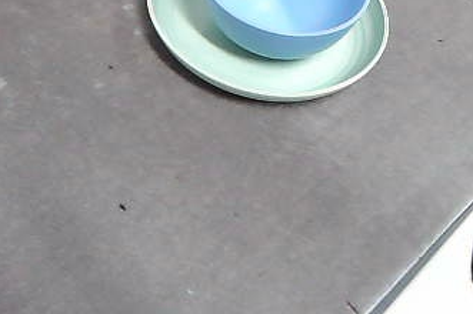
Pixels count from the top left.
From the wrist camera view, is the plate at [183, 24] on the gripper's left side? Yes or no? Yes.
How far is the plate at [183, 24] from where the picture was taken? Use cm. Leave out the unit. 52
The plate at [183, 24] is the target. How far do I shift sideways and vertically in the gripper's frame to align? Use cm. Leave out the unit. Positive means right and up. (-4, -6)
